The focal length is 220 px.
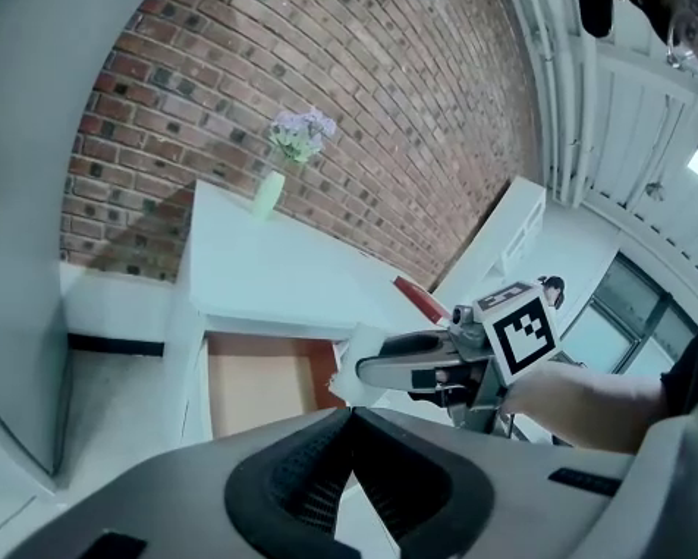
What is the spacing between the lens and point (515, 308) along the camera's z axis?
162 millimetres

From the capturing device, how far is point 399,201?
1.199 m

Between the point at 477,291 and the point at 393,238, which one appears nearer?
the point at 393,238

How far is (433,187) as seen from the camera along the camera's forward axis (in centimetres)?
127.4

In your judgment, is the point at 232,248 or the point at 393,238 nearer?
the point at 232,248

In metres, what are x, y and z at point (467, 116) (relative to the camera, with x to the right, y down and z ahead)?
(0.685, -0.976, 1.071)

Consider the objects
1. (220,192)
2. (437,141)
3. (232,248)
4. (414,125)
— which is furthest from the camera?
(437,141)

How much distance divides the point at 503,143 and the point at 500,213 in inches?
23.20

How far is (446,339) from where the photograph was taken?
24.6 cm

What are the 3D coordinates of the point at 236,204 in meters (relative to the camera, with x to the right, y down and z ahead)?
(-0.335, -0.230, 0.614)

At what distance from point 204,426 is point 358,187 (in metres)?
1.026

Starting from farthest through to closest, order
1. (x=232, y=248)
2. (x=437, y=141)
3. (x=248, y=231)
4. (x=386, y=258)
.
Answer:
(x=386, y=258), (x=437, y=141), (x=248, y=231), (x=232, y=248)

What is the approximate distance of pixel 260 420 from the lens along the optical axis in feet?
1.295

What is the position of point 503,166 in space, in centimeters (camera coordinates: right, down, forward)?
(130.0, -98.8, 156.8)

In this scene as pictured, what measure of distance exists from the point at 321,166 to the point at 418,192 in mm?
644

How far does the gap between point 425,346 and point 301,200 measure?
2.655 feet

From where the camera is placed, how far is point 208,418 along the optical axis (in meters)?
0.252

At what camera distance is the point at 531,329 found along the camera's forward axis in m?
0.156

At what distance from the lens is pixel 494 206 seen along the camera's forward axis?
1859mm

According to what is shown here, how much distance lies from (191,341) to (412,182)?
1.233m

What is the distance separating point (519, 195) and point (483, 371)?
7.015ft

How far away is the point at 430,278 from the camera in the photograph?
192.8 centimetres
